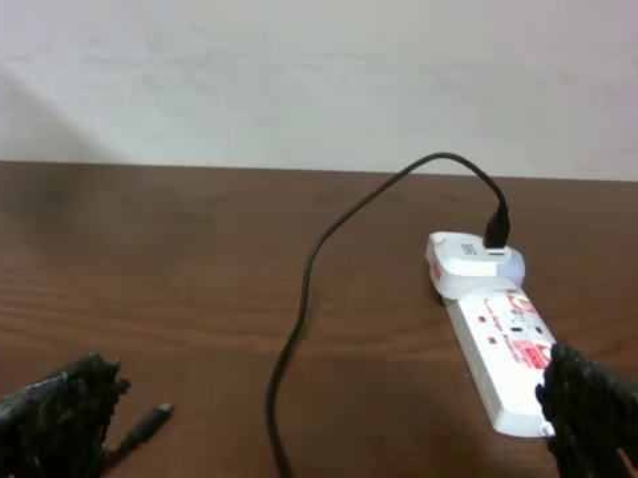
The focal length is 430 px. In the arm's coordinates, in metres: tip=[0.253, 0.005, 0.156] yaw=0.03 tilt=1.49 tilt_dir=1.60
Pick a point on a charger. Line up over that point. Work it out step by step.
Charger: pixel (305, 287)
Where the gripper would land: below the image
Offset right in the image ≈ -0.013 m
Offset up in the image ≈ 0.243 m
Image right, in the arm's axes = (cos(yaw), sin(yaw)) = (cos(0.03), sin(0.03)) = (1.000, 0.030)
Image up, in the arm's axes = (-sin(yaw), cos(yaw)) = (-0.030, 1.000)
Move = offset right × image right + offset up × image up = -0.013 × (1.000, 0.030) + 0.243 × (-0.030, 1.000) = (-0.020, 0.243) m
Target = tip + move = (0.253, 0.005) + (-0.020, 0.243) = (0.233, 0.248) m
Length of the move = √((-0.020)² + 0.243²) = 0.244 m
Already lined up (within 0.02 m)? 0.244 ≥ 0.02, so no
